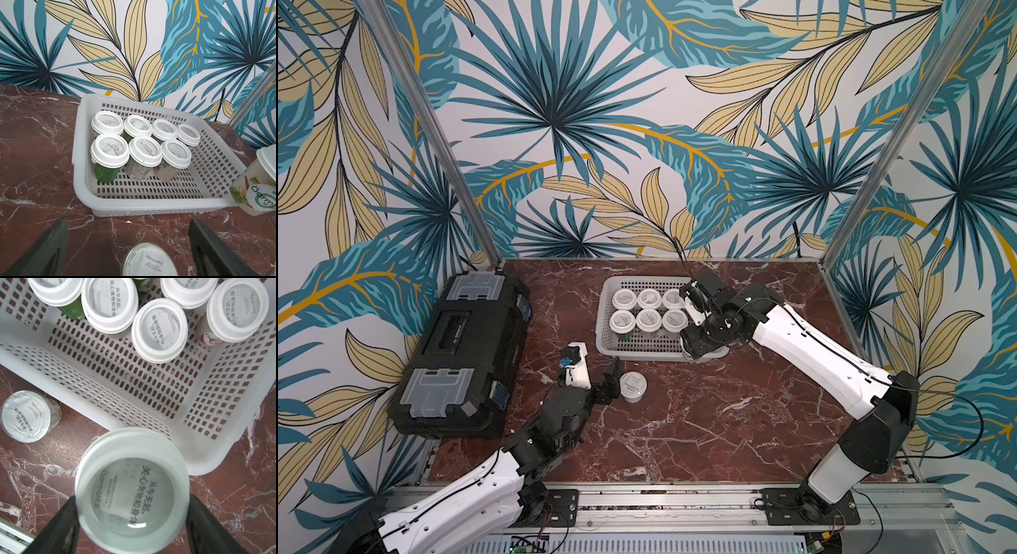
Euclidean distance to the pale grey-white perforated plastic basket at [146, 207] from fingertips (inches) = 4.2
